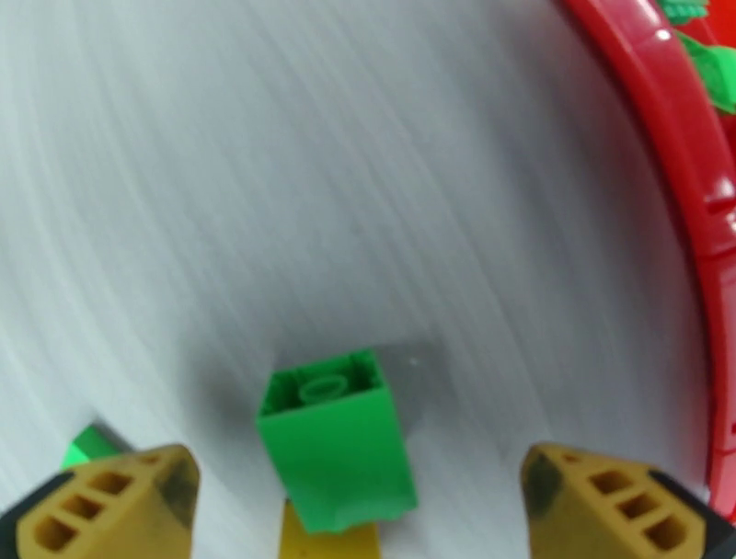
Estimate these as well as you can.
Would the green brick at <336, 450> have a smaller row number than the yellow brick at <327, 542> in an image array where row 0 is the top?
Answer: yes
If the photo were flipped upside down, which of the yellow brick at <327, 542> or the green brick at <336, 450> would end up nearer the bottom edge?
Answer: the green brick
